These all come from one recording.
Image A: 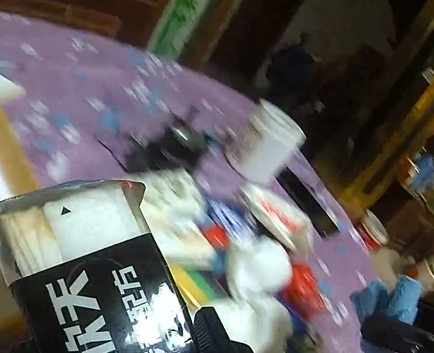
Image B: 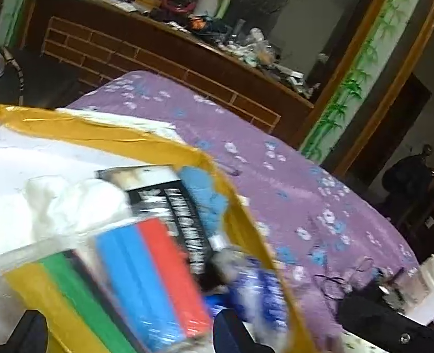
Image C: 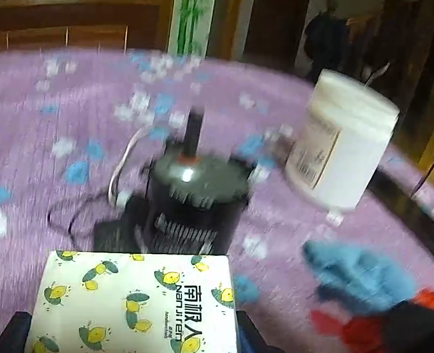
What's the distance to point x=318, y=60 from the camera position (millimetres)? Approximately 3036 millimetres
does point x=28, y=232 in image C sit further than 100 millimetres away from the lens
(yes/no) Yes
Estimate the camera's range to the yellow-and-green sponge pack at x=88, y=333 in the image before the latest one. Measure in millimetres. Approximately 120 millimetres
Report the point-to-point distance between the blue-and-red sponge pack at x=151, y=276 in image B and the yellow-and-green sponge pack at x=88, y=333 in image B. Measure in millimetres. Approximately 63 millimetres
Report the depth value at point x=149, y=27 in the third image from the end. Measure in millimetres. Approximately 1204 millimetres
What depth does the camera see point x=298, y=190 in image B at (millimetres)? Approximately 570 millimetres
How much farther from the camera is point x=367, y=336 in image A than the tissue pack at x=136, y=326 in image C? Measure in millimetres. 74 millimetres
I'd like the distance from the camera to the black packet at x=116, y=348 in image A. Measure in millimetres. Approximately 79 millimetres
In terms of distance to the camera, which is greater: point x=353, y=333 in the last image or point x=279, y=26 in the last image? Point x=279, y=26 in the last image
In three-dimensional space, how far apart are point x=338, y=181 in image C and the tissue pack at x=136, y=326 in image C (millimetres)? Approximately 238 millimetres
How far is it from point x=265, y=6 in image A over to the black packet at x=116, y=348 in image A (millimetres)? Approximately 5105 millimetres
